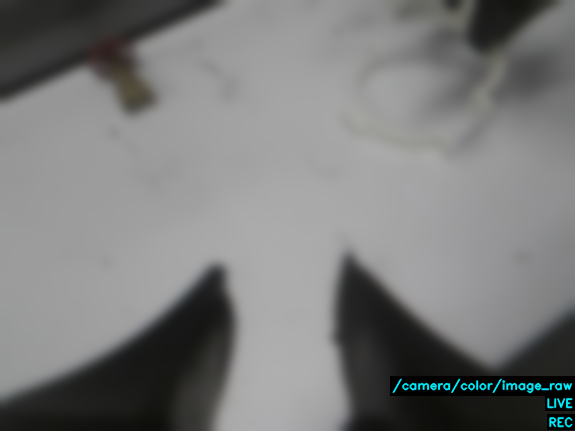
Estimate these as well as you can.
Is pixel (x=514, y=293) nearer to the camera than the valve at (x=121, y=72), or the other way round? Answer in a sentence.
Of the valve at (x=121, y=72) and pixel (x=514, y=293), nearest the camera position is pixel (x=514, y=293).
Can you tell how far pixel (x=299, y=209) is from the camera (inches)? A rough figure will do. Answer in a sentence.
Judging by eye, pixel (x=299, y=209) is 16 inches from the camera.
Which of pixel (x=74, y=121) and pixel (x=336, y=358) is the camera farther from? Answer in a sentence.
Comparing pixel (x=336, y=358) and pixel (x=74, y=121), the more distant object is pixel (x=74, y=121).
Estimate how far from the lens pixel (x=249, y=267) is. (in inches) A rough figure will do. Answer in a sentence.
Measured from the camera, pixel (x=249, y=267) is 15 inches away.
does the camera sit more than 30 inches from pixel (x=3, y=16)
No
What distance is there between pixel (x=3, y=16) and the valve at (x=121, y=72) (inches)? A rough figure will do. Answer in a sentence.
Going straight from pixel (x=3, y=16) to the valve at (x=121, y=72) covers 5 inches.
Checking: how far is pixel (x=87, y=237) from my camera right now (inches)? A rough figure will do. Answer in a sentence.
The camera sees pixel (x=87, y=237) at a depth of 16 inches.
